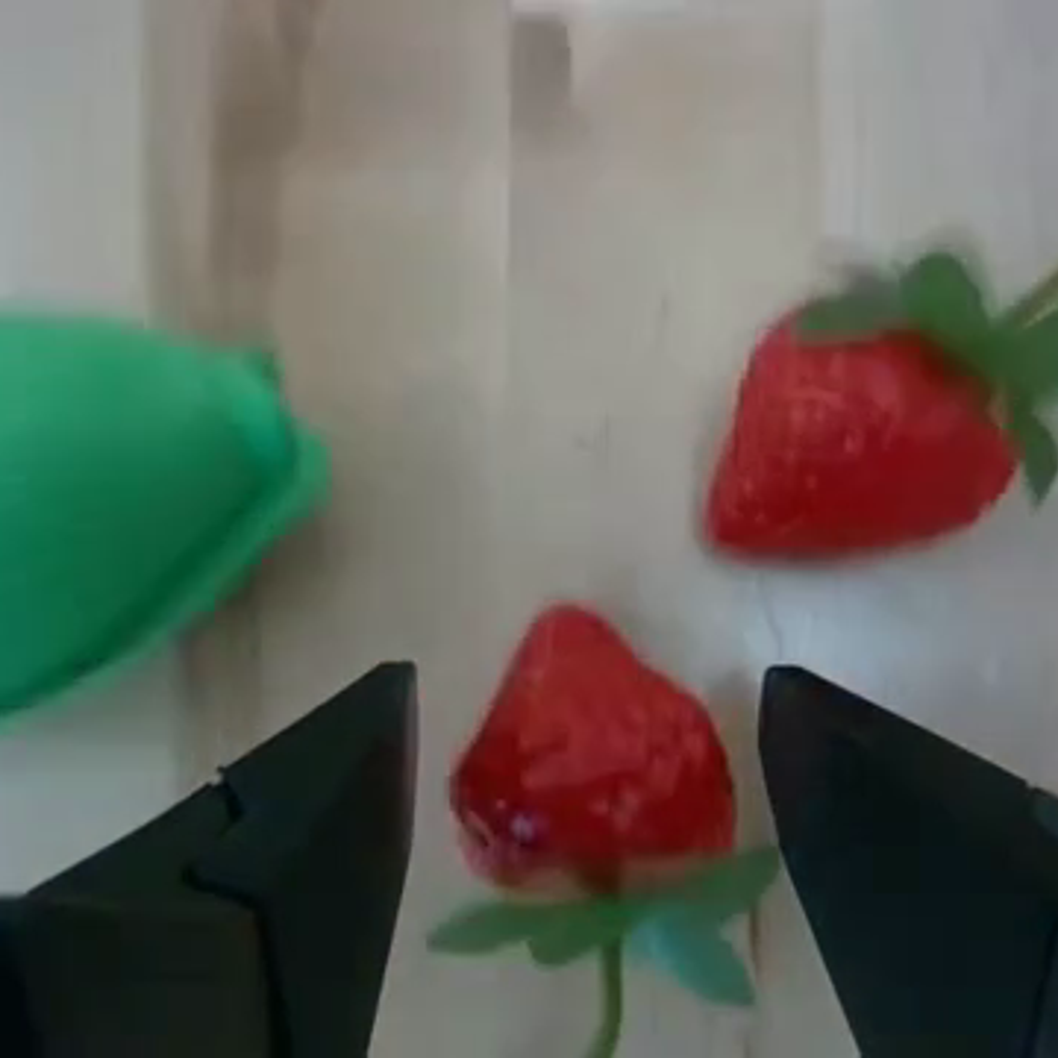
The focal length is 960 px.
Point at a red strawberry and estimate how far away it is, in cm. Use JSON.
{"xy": [592, 780], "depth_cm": 10.1}
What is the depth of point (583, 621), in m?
0.116
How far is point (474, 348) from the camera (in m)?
0.134
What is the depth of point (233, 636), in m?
0.130
